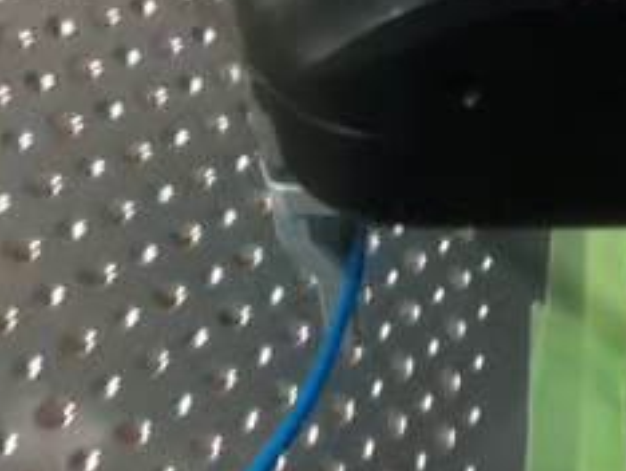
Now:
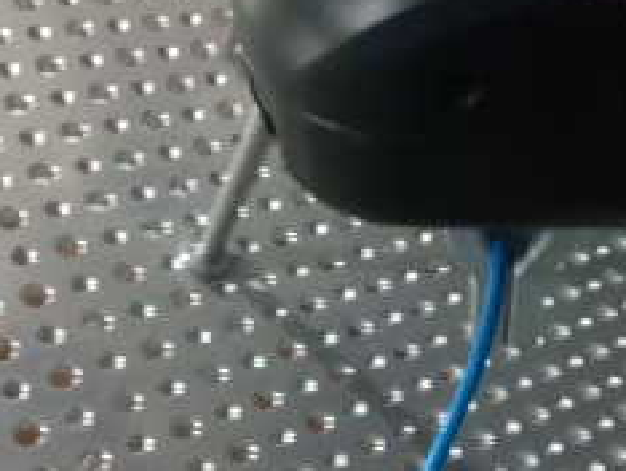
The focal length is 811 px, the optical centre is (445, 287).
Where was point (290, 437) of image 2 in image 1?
[130, 61]
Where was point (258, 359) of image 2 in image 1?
out of view
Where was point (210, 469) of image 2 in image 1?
[42, 87]
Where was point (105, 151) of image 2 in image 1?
out of view
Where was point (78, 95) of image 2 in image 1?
out of view
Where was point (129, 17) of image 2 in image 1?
out of view
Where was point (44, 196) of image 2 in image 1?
out of view
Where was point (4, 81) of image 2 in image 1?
out of view
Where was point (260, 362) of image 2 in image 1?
out of view
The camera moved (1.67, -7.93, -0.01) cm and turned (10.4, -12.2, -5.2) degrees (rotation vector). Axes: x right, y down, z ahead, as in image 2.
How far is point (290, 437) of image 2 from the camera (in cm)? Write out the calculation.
In image 1: (130, 61)
Lens distortion: small
Corrected for the turn = (130, 61) rotated by (-10.4, 12.2, 5.2) degrees = (337, 204)
Shift in y = 204 - 437 = -233 px
Pixels from centre = 204 - 287 = -83 px
Depth = (focal length * move down - pixels from centre * move ahead) / shift = (811 * (-7.93) - (-83) * (-0.01)) / (-233) = (-6431.23 - 0.83) / (-233) = -6432.06 / (-233) = 27.6 cm
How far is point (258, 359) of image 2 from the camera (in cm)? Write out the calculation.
In image 1: out of view, so can't triangulate
Estimated depth: about 28.5 cm
